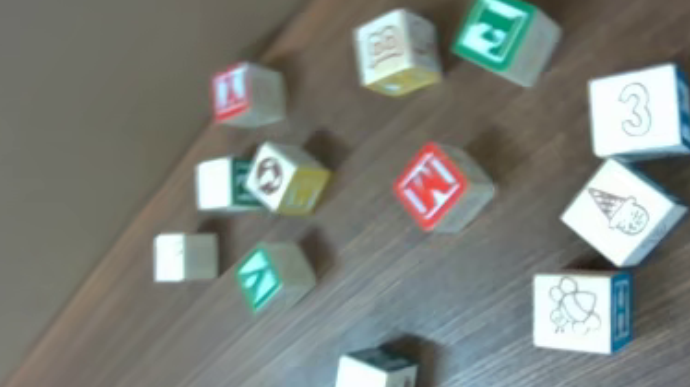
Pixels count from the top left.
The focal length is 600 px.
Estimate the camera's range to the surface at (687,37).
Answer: The distance between the lens and the surface at (687,37) is 0.237 m.
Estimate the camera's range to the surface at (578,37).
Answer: The distance between the lens and the surface at (578,37) is 0.265 m.
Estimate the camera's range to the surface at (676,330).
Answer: The distance between the lens and the surface at (676,330) is 0.231 m.
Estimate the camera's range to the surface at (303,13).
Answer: The distance between the lens and the surface at (303,13) is 0.377 m.
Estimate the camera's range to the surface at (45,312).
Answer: The distance between the lens and the surface at (45,312) is 0.545 m.
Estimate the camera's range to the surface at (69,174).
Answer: The distance between the lens and the surface at (69,174) is 0.414 m.
